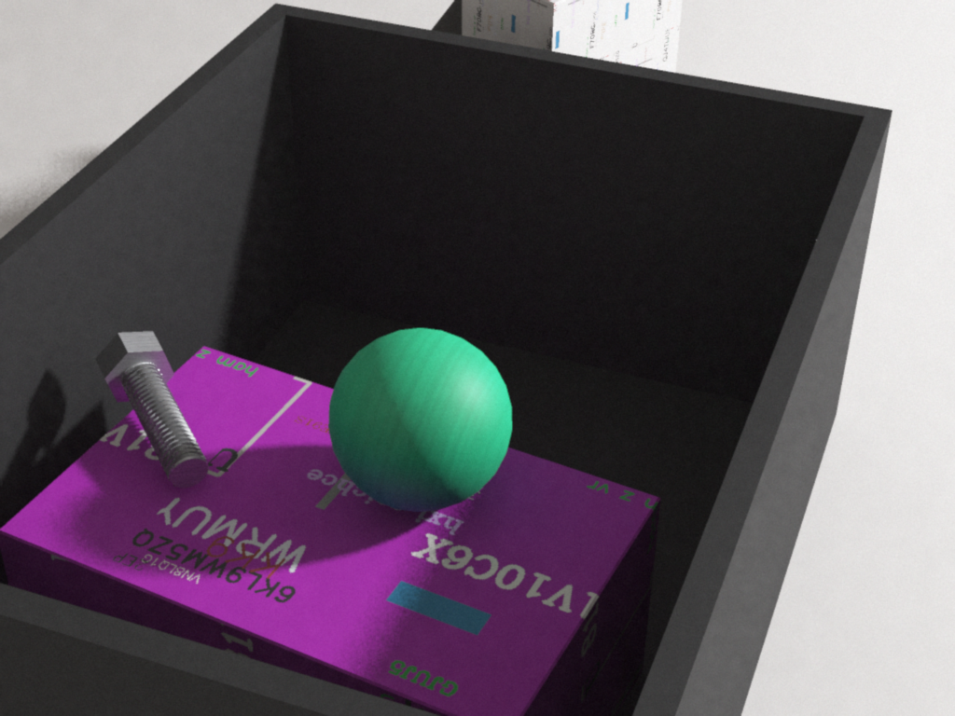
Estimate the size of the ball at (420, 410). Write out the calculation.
Actual size ≈ 6.5 cm
Edges: (420, 328), (420, 511)
Apparent size = 511 - 328 = 183 px
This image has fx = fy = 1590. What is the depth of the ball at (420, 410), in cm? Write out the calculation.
Distance from the camera = focal length * actual size / apparent size = 1590 * 6.5 / 183 = 56.5 cm
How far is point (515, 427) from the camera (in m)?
0.78
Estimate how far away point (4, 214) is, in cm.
94.2
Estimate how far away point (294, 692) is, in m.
0.42
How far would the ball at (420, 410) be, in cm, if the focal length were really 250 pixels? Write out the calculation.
Distance from the camera = focal length * actual size / apparent size = 250 * 6.5 / 183 = 8.9 cm
